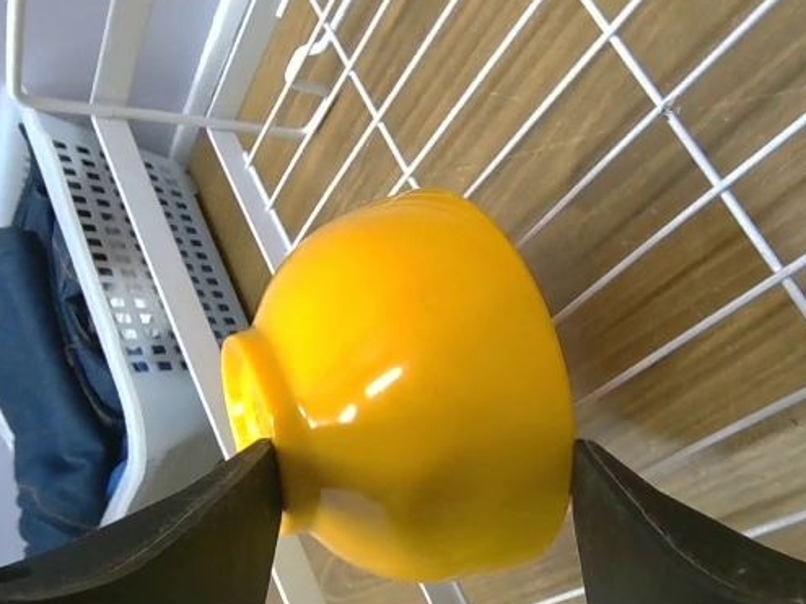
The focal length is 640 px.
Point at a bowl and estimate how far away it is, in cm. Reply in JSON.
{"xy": [411, 385], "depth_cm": 13.3}
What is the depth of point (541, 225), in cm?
25.0
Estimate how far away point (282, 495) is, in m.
0.145
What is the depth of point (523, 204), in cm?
25.5
